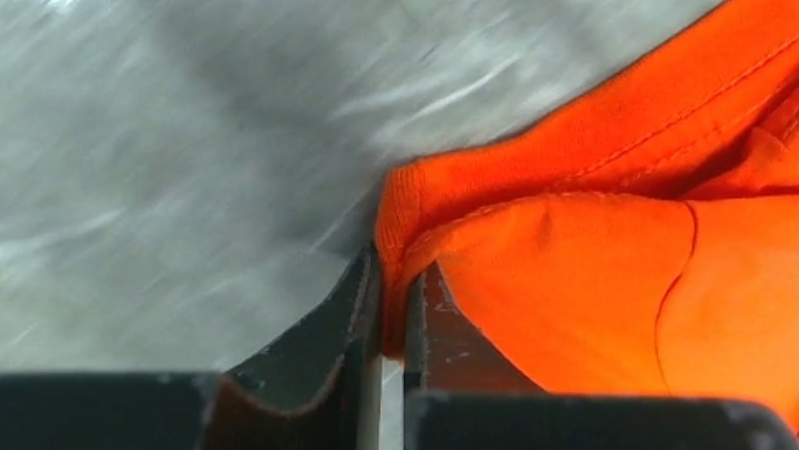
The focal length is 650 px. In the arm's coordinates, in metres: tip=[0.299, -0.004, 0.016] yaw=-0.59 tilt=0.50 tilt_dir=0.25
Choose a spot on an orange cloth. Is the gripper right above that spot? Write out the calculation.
Orange cloth: pixel (733, 222)
Going straight down, the gripper lands at: (392, 248)
Offset right in the image ~ 0.085 m
Offset up in the image ~ 0.000 m
Image right, in the arm's axes = (cos(yaw), sin(yaw)) = (cos(-0.59), sin(-0.59)) = (0.831, -0.556)
Image up, in the arm's axes = (-sin(yaw), cos(yaw)) = (0.556, 0.831)
Move = offset right * image right + offset up * image up = 0.085 * (0.831, -0.556) + 0.000 * (0.556, 0.831) = (0.071, -0.047) m
Goal = tip + move = (0.299, -0.004) + (0.071, -0.047) = (0.370, -0.051) m
Distance to move = sqrt(0.071**2 + (-0.047)**2) = 0.085 m
Lined up (within 0.02 m)? 0.085 >= 0.02, so no
